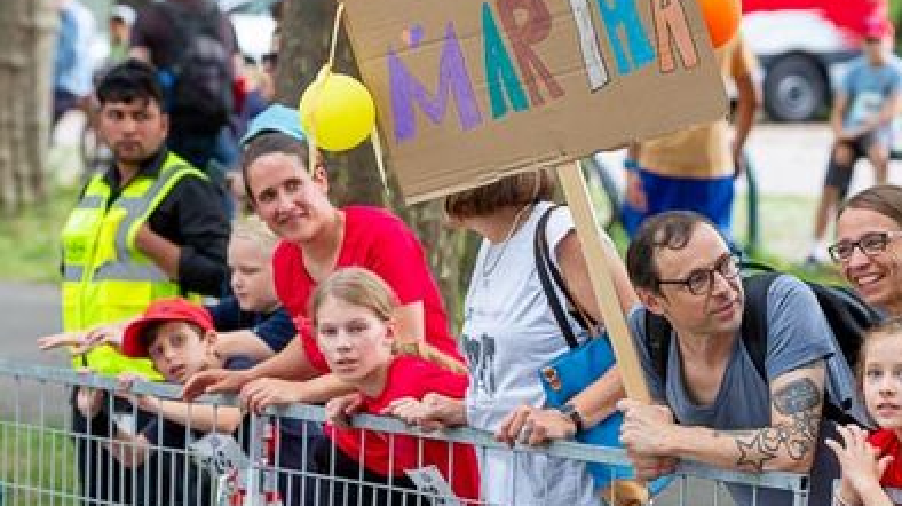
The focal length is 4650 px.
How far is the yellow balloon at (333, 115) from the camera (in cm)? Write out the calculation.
Endpoints: (328, 68), (328, 152)
True size ≈ 19.4 cm
Size in pixels = 152 − 68 = 84 px
Depth = focal length × true size / size in pixels = 4650 × 19.4 / 84 = 1073.9 cm
